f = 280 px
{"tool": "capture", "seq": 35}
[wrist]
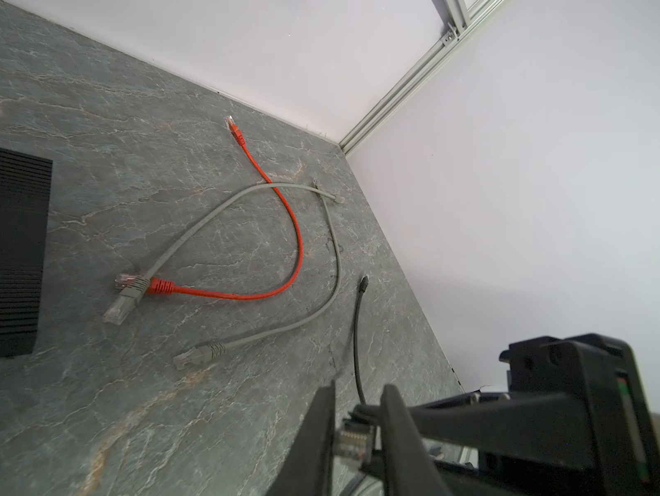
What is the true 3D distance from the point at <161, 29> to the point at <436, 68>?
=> 0.590 m.
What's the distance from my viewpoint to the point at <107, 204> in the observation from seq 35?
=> 0.288 m.
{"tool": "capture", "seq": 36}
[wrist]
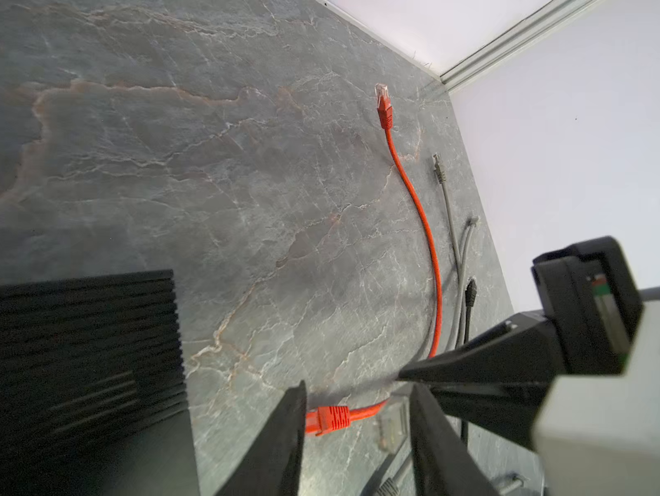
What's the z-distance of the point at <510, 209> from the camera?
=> 0.591 m.
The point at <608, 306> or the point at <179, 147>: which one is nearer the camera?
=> The point at <608, 306>.
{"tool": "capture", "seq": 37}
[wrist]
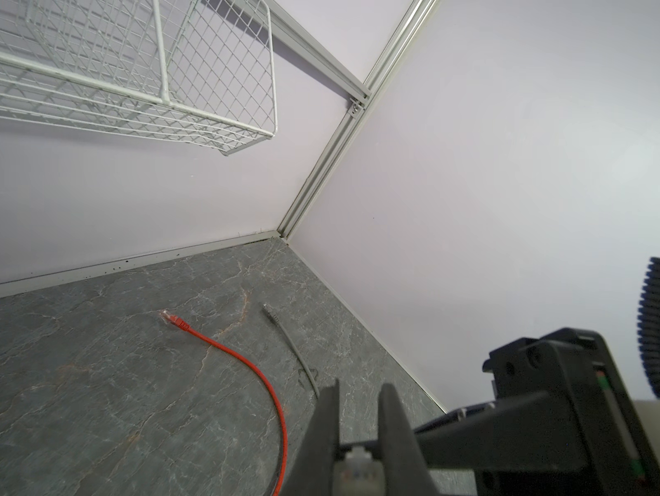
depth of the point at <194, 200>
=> 0.507 m.
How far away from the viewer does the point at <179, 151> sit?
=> 0.422 m.
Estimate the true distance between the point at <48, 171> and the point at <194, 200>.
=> 0.195 m.
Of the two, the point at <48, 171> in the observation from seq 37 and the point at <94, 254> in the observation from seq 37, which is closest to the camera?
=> The point at <48, 171> in the observation from seq 37.
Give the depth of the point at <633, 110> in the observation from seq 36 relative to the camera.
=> 0.441 m.
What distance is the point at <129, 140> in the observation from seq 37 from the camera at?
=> 0.363 m.
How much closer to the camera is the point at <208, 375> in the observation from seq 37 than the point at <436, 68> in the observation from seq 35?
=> 0.280 m.
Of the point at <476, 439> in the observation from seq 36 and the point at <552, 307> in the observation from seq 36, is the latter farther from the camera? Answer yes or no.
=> No.
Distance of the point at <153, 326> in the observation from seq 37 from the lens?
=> 0.405 m.
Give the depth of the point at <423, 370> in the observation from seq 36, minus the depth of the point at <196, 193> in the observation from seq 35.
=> -0.226 m.
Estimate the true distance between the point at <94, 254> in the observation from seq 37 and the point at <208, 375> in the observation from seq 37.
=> 0.232 m.
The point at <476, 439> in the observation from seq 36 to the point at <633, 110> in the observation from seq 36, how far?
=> 0.578 m.
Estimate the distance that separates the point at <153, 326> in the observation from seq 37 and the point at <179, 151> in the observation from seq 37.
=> 0.233 m.
